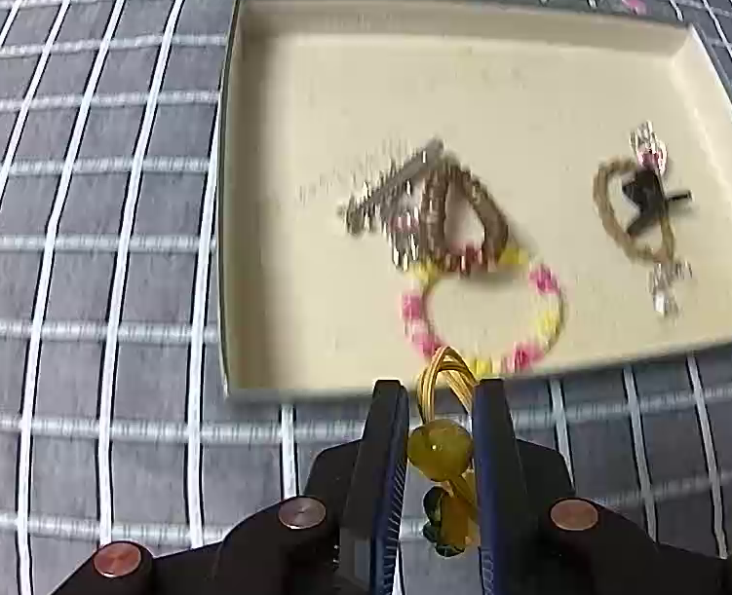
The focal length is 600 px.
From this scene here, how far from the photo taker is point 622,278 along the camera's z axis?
280mm

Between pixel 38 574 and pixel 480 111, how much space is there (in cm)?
31.3

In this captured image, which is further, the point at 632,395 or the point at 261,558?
the point at 632,395

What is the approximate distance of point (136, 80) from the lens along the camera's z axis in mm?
299

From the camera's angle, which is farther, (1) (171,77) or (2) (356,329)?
(1) (171,77)

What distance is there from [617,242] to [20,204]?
304mm

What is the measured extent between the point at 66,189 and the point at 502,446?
0.841 ft

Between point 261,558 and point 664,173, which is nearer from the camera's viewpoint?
point 261,558

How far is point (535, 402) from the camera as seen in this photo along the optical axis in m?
0.257

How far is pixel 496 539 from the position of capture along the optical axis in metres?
0.079

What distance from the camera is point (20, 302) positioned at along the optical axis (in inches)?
9.80

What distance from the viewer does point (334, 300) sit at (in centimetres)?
26.2

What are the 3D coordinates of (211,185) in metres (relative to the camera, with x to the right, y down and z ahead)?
(-0.075, -0.052, 0.280)

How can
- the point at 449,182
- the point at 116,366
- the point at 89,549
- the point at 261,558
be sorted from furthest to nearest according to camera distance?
the point at 449,182 > the point at 116,366 > the point at 89,549 > the point at 261,558

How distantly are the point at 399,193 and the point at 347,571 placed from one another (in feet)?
0.735

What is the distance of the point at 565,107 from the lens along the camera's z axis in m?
0.317

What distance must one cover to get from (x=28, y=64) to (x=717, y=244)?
16.29 inches

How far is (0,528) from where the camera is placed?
212 millimetres

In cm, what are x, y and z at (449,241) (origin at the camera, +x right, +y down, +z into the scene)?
(3.8, -2.5, 27.4)

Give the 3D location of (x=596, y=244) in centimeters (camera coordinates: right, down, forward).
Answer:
(11.5, -2.5, 28.5)

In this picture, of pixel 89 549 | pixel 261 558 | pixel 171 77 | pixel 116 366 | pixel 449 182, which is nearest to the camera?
pixel 261 558

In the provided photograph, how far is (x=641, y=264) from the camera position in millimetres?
284

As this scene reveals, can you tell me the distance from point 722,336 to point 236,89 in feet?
0.922
